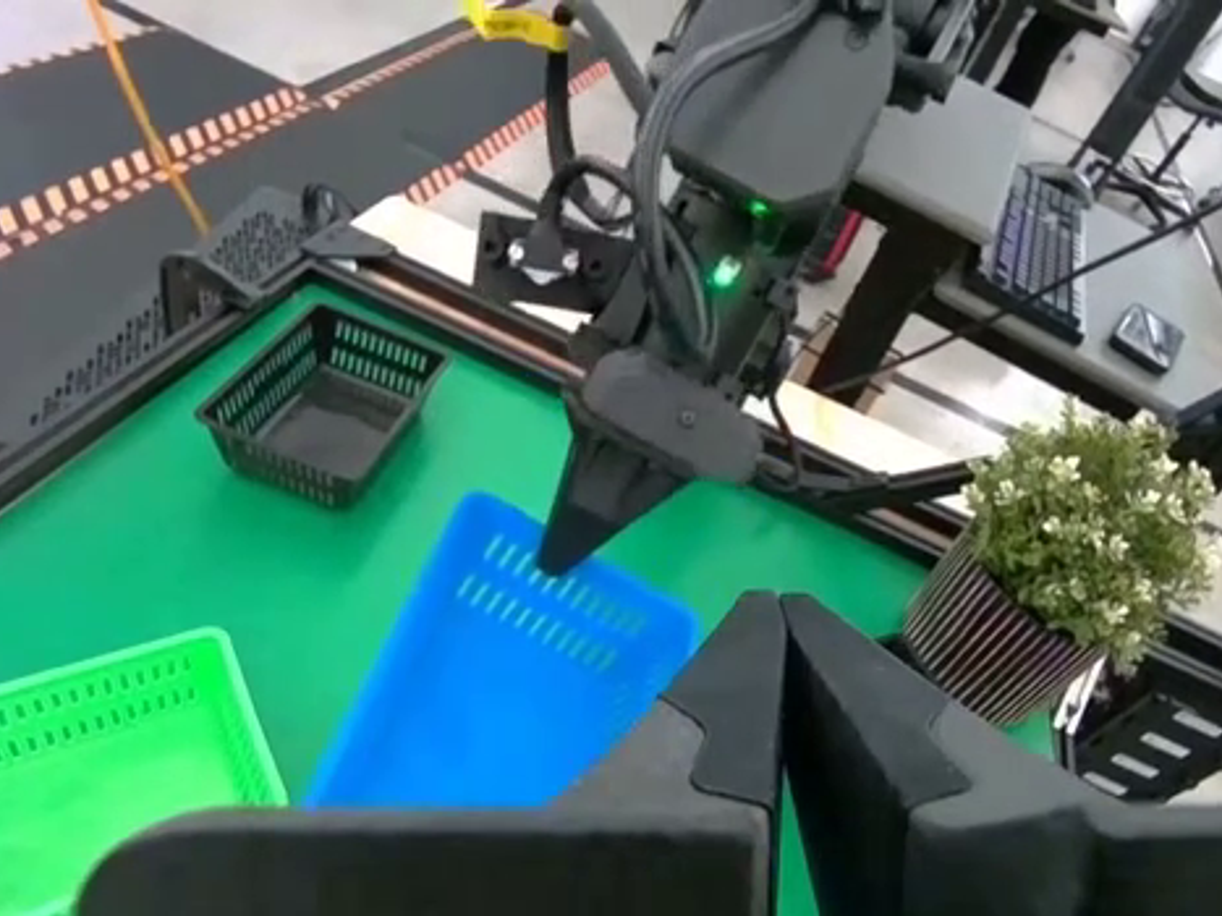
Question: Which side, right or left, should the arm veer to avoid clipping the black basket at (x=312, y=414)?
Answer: Right

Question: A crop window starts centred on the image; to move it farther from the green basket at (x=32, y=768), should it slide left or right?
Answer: Right

